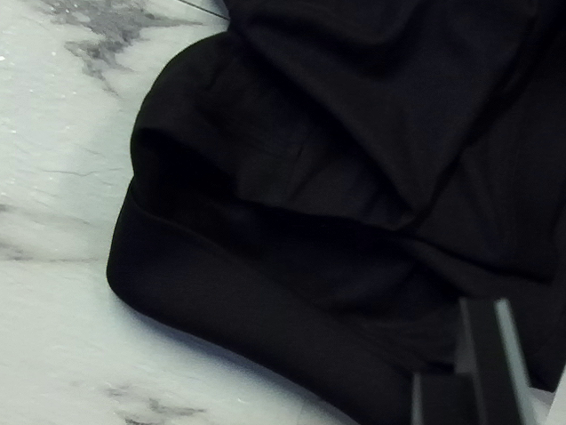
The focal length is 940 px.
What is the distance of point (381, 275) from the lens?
1.543ft

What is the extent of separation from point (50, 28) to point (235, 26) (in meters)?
0.085

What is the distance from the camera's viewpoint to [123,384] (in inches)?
18.31

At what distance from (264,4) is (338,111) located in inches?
2.36

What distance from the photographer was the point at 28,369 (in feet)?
1.503

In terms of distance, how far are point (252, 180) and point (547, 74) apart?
16.4cm

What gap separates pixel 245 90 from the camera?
0.450 metres

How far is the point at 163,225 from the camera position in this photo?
0.443 meters

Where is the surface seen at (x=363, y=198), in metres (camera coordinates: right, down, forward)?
(0.040, -0.006, 0.457)

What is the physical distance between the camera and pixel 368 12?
17.88 inches

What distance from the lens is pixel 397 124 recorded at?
0.452 meters

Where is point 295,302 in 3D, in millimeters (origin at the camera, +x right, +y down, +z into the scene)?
(7, 44, 454)

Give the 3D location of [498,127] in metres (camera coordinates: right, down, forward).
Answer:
(0.110, -0.043, 0.474)

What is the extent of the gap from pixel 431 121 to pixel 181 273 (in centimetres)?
14.0

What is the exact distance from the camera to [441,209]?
460 mm

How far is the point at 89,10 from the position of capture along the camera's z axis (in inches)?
18.18

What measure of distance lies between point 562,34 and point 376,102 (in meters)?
0.110

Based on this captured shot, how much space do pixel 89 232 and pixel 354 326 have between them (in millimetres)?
136
